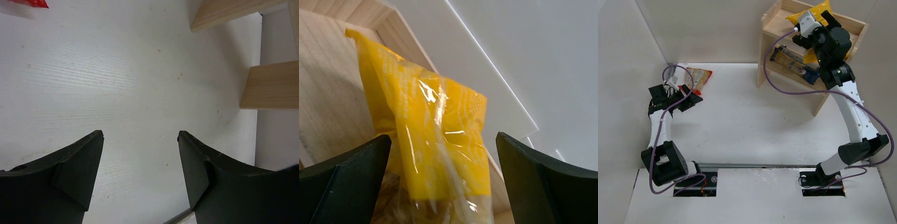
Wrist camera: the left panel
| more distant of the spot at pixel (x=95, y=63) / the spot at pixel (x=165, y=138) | spot at pixel (x=165, y=138) |
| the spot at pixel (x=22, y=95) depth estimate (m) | 0.233 |
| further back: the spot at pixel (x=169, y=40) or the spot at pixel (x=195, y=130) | spot at pixel (x=195, y=130) |
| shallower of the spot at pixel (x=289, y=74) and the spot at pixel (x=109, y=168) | spot at pixel (x=109, y=168) |
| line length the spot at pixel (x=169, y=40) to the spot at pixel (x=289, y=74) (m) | 0.483 |
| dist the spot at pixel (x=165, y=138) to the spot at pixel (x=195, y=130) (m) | 0.121 |
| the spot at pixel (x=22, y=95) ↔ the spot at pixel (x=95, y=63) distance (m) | 0.116 |
